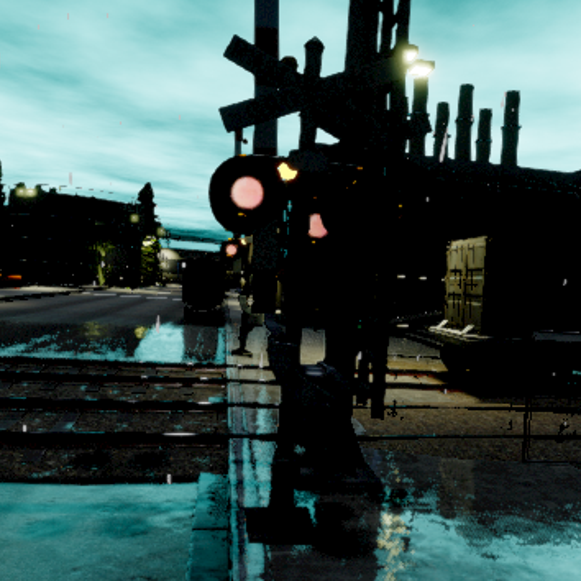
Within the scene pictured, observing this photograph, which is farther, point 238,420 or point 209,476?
point 238,420

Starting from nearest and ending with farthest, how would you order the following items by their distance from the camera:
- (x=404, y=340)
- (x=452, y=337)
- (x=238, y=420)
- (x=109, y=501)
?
(x=109, y=501), (x=238, y=420), (x=452, y=337), (x=404, y=340)

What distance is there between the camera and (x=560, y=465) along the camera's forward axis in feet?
26.8

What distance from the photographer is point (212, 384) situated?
42.1 feet

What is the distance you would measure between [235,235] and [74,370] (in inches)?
255

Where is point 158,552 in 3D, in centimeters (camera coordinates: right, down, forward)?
(-133, 264, 557)

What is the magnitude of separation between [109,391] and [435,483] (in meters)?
7.84

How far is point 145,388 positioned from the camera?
486 inches

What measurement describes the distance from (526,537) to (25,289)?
52.9m

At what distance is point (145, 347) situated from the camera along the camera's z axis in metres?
20.1

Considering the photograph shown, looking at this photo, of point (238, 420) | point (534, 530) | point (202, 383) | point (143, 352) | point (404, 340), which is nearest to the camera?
point (534, 530)

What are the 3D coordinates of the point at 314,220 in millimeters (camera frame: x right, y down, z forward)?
(305, -873, 6425)

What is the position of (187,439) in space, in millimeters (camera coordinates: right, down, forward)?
(-1575, 2288, 8410)

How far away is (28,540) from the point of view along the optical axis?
568cm

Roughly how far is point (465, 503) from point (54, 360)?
11.5 metres

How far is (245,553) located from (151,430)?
4.65 meters

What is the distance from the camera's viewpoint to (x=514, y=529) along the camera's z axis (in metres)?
5.87

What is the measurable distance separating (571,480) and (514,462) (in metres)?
0.87

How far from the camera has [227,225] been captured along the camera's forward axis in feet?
18.7

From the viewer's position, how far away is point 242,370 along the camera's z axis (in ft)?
49.0

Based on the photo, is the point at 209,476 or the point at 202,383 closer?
the point at 209,476

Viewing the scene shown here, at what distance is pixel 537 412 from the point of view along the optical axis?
11.4m

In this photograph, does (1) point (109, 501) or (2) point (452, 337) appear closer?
(1) point (109, 501)
